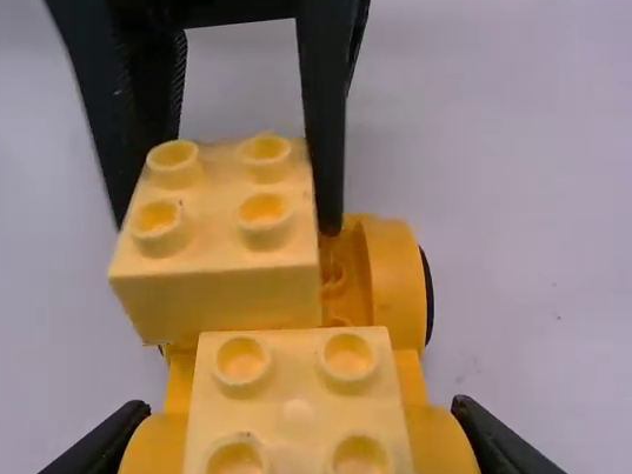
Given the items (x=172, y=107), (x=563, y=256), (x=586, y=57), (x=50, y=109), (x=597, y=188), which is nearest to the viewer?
(x=172, y=107)

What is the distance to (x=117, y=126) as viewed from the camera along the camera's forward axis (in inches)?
3.27

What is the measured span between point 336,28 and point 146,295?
56 mm

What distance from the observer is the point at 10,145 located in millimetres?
180

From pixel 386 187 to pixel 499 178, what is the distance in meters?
0.041

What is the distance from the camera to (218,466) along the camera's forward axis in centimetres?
5.8

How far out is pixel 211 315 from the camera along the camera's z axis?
0.075 m

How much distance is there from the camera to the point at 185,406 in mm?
77

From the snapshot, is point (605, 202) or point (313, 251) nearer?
point (313, 251)

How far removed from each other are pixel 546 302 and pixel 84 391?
4.90 inches

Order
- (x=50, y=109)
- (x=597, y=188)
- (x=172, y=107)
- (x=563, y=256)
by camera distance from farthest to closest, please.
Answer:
1. (x=50, y=109)
2. (x=597, y=188)
3. (x=563, y=256)
4. (x=172, y=107)

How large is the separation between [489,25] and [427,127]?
0.370 ft

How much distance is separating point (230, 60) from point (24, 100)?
9.7 cm

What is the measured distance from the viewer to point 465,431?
3.07 inches

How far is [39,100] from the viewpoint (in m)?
0.204

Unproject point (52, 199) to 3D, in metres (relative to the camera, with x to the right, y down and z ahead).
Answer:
(-0.093, -0.013, 0.158)

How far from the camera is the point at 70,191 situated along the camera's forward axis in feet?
0.527

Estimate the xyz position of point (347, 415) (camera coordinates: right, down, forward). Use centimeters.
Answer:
(0.4, 2.5, 6.4)

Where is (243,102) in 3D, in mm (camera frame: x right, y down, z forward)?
(-32, -58, 203)

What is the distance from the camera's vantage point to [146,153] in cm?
9.1

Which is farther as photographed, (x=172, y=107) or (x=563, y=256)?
(x=563, y=256)

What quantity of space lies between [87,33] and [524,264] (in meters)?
0.126

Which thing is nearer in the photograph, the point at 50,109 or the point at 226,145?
the point at 226,145
